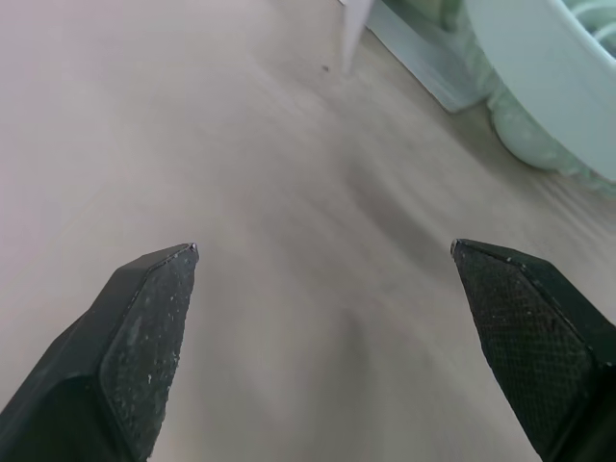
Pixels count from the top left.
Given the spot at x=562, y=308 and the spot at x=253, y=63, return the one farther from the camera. spot at x=253, y=63
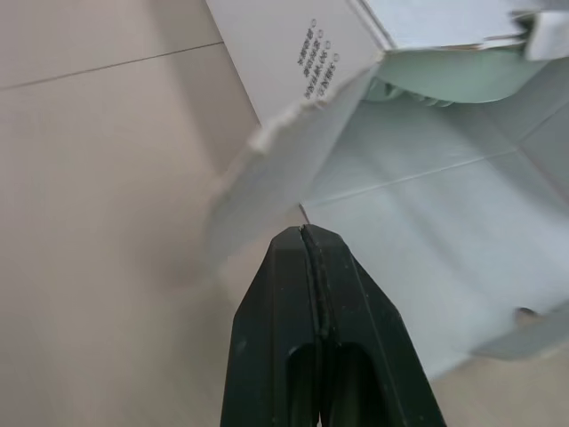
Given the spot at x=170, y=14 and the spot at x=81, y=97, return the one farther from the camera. spot at x=170, y=14
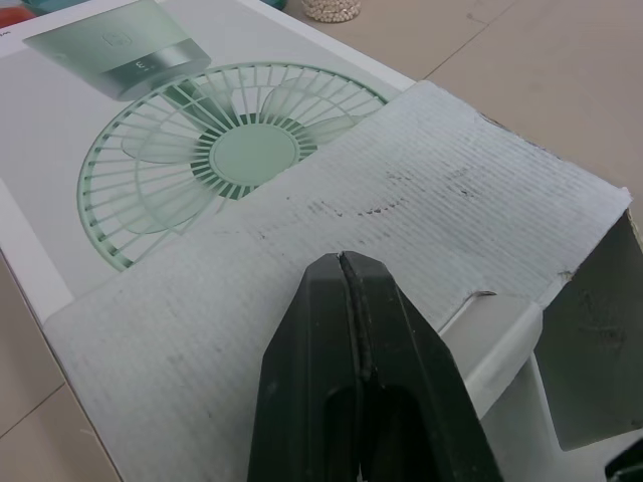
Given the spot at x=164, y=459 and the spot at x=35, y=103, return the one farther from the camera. spot at x=35, y=103
